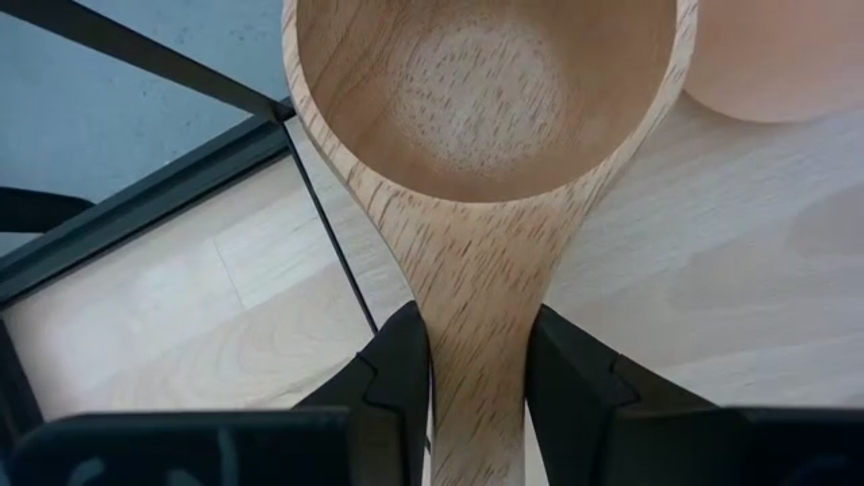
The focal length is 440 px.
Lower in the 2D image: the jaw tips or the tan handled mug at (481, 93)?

The jaw tips

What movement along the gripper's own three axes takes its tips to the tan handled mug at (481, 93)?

Right 0.3 cm, up 5.4 cm and forward 3.6 cm

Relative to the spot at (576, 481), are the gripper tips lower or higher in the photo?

Higher

